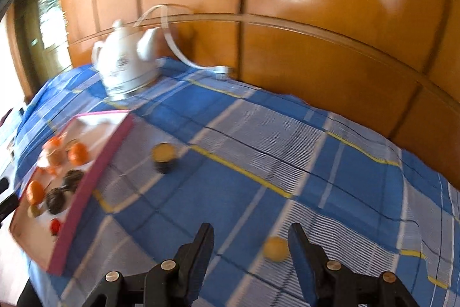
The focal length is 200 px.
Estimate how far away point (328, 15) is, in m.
0.24
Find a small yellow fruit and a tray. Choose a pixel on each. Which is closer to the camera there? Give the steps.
Small yellow fruit: at (275, 249), depth ≈ 18.8 cm
Tray: at (95, 169), depth ≈ 22.0 cm
Depths: 18.8 < 22.0
Answer: small yellow fruit
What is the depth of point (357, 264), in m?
0.19
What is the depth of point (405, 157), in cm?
30.8
